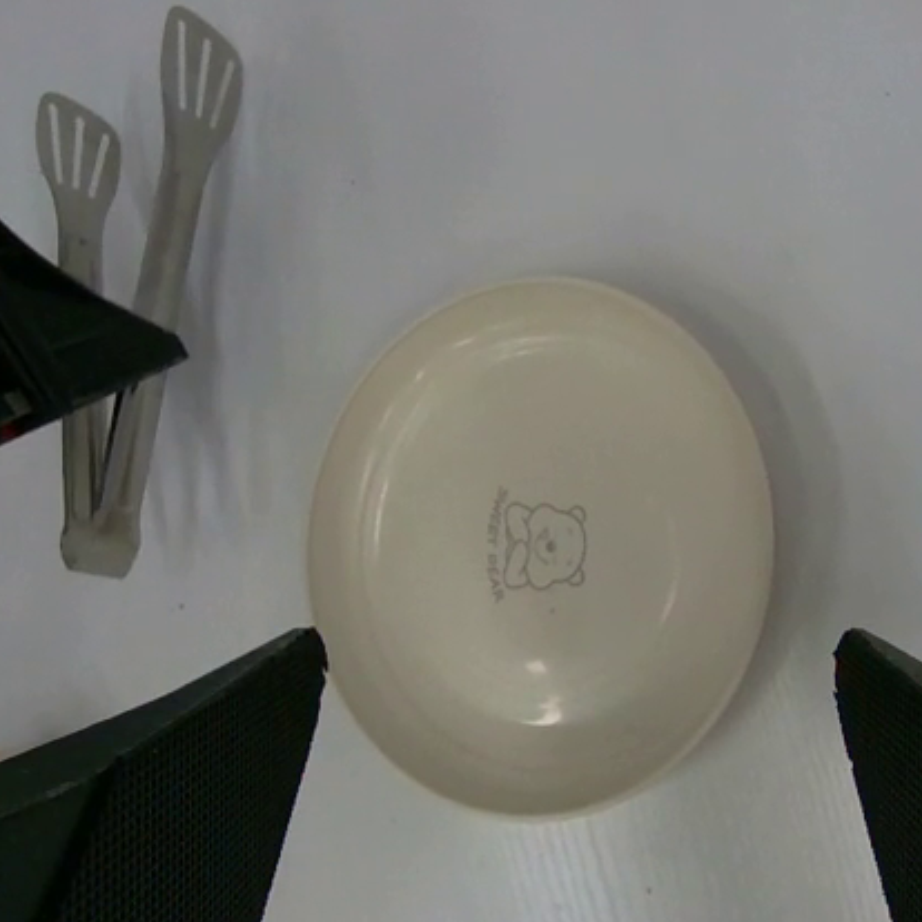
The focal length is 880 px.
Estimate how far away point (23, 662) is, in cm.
48.4
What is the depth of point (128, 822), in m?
0.086
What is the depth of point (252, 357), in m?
0.420
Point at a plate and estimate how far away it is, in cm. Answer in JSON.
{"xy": [542, 526], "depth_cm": 33.5}
